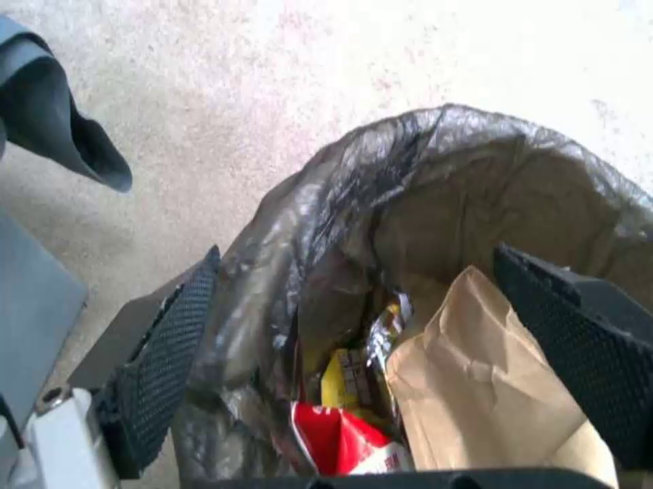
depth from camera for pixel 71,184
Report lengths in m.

Close to 0.436 meters.

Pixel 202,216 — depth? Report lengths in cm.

The depth is 45.0 centimeters.

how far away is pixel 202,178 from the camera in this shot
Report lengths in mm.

About 470 millimeters from the camera.

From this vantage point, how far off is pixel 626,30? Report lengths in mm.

Close to 720 millimeters.

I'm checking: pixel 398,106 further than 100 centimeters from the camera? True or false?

False.

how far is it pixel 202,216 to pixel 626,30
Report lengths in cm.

They're about 93.2 centimeters apart.

